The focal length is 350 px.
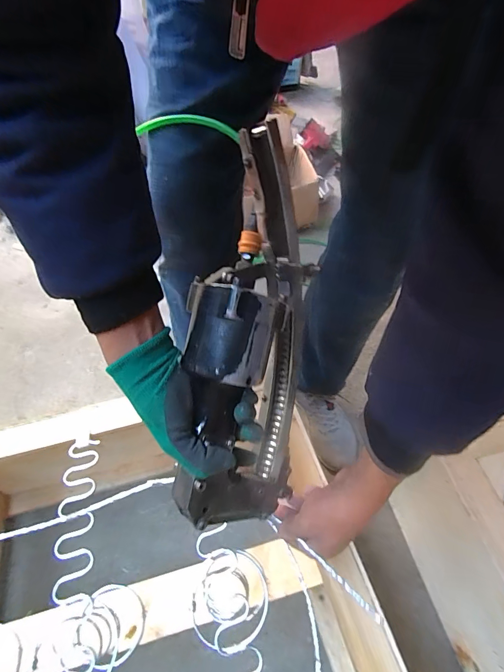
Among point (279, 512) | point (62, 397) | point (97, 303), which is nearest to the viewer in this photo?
point (97, 303)

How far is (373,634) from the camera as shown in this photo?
1.356 ft

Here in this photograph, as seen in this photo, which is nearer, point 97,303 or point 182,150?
point 97,303

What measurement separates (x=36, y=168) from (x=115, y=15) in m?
0.12

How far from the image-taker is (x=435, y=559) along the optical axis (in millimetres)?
599

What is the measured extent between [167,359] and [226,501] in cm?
16.8

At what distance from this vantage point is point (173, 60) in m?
0.41

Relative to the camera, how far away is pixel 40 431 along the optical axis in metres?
0.56

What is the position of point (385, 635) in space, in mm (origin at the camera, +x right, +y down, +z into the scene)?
(158, 356, 413)

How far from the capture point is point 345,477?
0.36 meters

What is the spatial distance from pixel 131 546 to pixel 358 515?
1.814 ft

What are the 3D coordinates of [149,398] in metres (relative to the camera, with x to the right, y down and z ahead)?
(-0.095, 0.059, 0.325)

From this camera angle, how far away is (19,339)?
1049 mm

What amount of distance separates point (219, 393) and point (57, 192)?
0.715 ft

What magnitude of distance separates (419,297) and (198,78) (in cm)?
35.4

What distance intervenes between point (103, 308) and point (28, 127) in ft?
0.43

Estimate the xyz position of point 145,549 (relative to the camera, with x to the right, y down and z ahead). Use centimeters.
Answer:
(-21.3, 42.5, 69.0)

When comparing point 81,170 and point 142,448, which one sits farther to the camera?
point 142,448

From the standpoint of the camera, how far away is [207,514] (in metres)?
0.36

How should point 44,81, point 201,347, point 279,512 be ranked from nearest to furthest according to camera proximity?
point 44,81 → point 201,347 → point 279,512

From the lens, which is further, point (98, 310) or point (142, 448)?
point (142, 448)

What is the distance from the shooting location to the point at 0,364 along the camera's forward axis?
3.255ft

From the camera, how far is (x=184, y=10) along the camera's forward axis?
15.17 inches
